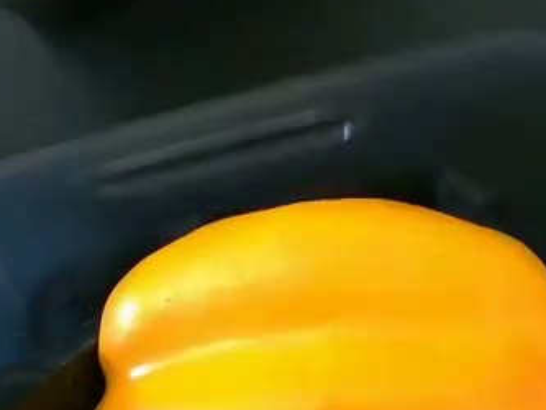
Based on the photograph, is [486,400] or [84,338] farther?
[84,338]

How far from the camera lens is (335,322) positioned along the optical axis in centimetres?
7.0

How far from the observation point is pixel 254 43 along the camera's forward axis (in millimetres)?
171

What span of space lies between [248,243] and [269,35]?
0.367 feet

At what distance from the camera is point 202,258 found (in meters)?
0.08

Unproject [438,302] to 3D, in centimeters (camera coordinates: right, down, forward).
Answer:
(2.2, 1.3, 7.1)

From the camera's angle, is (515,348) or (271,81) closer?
(515,348)

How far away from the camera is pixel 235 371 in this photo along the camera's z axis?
0.07 metres

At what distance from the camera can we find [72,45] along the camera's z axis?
0.18 m

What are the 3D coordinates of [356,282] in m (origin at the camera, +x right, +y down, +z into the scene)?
(0.011, 0.011, 0.071)

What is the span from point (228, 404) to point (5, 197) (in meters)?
0.08

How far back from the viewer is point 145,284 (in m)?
0.08

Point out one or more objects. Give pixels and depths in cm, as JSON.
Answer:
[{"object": "yellow-orange pepper", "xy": [343, 378], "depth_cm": 6.4}]

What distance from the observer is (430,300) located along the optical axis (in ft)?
0.23

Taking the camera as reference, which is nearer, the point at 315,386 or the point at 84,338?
the point at 315,386

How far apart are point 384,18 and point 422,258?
113 mm

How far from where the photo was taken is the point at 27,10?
0.18 meters
